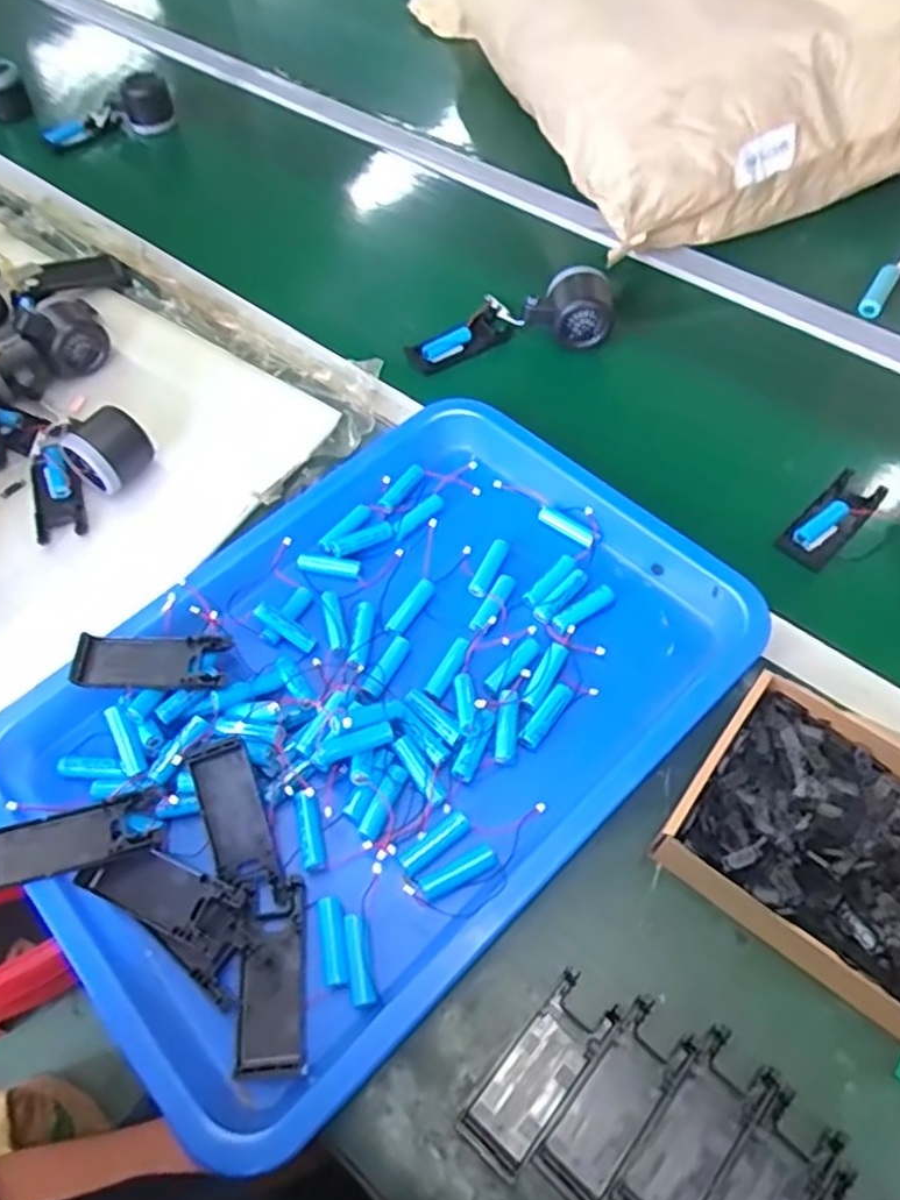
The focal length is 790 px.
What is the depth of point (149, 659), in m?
0.53
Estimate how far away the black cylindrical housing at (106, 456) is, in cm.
66.3
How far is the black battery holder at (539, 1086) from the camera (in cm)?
43.5
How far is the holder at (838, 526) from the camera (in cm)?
62.8
